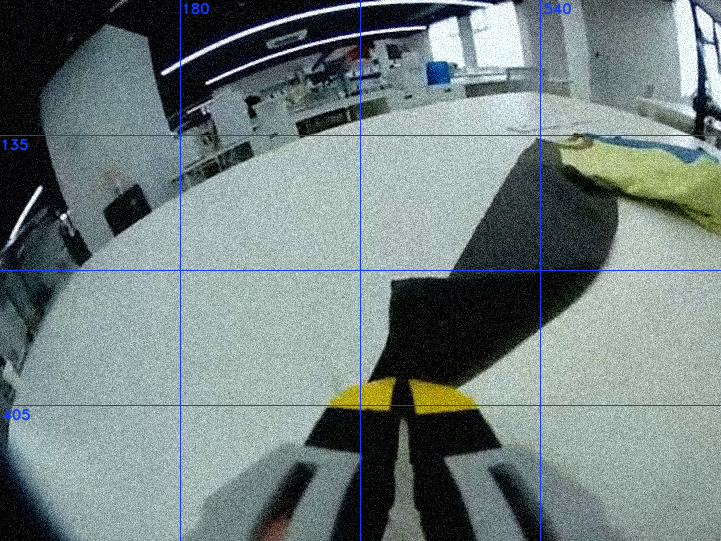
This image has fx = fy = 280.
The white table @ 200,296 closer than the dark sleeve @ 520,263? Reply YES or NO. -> NO
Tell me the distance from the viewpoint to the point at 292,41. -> 454.9 centimeters
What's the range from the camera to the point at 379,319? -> 18.8 centimeters
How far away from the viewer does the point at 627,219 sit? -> 18.1 centimeters
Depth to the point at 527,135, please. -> 42.3 centimeters
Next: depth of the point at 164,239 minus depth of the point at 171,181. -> -147.1 centimeters
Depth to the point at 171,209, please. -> 73.8 centimeters
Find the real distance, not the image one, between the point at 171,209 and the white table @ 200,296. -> 66.7 centimeters
